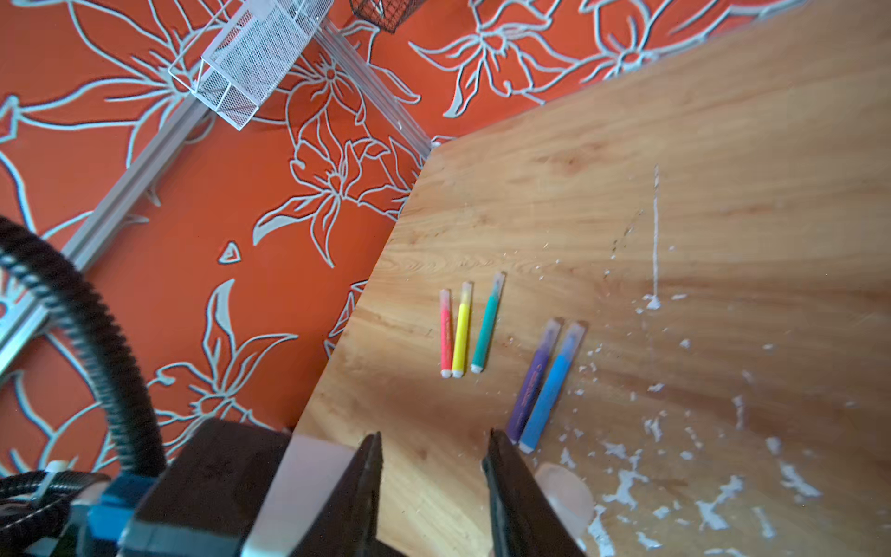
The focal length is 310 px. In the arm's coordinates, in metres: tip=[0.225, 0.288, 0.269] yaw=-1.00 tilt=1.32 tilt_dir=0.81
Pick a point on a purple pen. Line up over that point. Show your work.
Purple pen: at (527, 395)
Spot straight below the gripper: (661, 525)
Offset right in the picture ≈ -0.077 m
Offset up in the picture ≈ 0.109 m
Picture right, in the arm's axes = (cos(yaw), sin(yaw)) = (cos(-1.00), sin(-1.00)) = (0.540, -0.841)
Picture up, in the arm's axes = (-sin(yaw), cos(yaw)) = (0.841, 0.540)
Move = offset right · picture right + offset up · picture up = -0.077 · (0.540, -0.841) + 0.109 · (0.841, 0.540) = (0.050, 0.124) m
Target = tip + move = (0.225, 0.288) + (0.050, 0.124) = (0.275, 0.412) m
Length of the move = √(0.050² + 0.124²) = 0.134 m
Lined up already (within 0.02 m)? 0.134 ≥ 0.02, so no
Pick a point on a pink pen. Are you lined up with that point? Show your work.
Pink pen: at (443, 293)
Spot straight below the gripper: (661, 525)
Offset right in the picture ≈ -0.185 m
Offset up in the picture ≈ 0.297 m
Picture right, in the arm's axes = (cos(yaw), sin(yaw)) = (cos(-1.00), sin(-1.00)) = (0.540, -0.841)
Picture up, in the arm's axes = (-sin(yaw), cos(yaw)) = (0.841, 0.540)
Move = offset right · picture right + offset up · picture up = -0.185 · (0.540, -0.841) + 0.297 · (0.841, 0.540) = (0.150, 0.316) m
Target = tip + move = (0.225, 0.288) + (0.150, 0.316) = (0.375, 0.604) m
Length of the move = √(0.150² + 0.316²) = 0.350 m
Lined up (within 0.02 m)? 0.350 ≥ 0.02, so no
